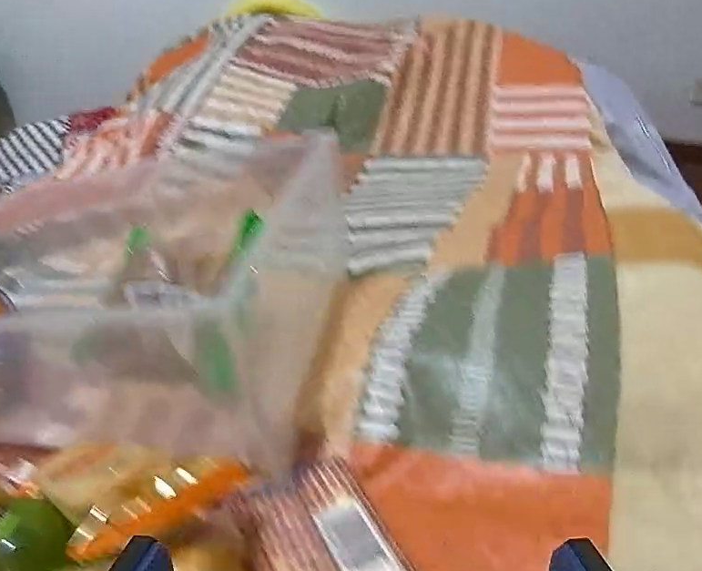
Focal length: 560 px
### How far from the camera would you say point [537, 399] is, in mm?
Point [537, 399] lies at roughly 206 mm from the camera.

### Which is nearest the camera out of point [438, 493] and point [689, 159]?
Comparing point [438, 493] and point [689, 159], the smaller distance from the camera belongs to point [438, 493].

### Point [324, 122] from point [374, 178], distance, in mm?
The distance separating point [324, 122] and point [374, 178] is roughly 97 mm.

### Relative to the camera, is point [513, 351] farther off than point [374, 178]? Answer yes or no.
no

### What is the true 3D distance from point [513, 351] to point [689, 159], in mm?
As the crow flies, point [513, 351] to point [689, 159] is 1783 mm.

### Range to point [324, 122], in mm?
Measured from the camera, point [324, 122] is 594 mm away.

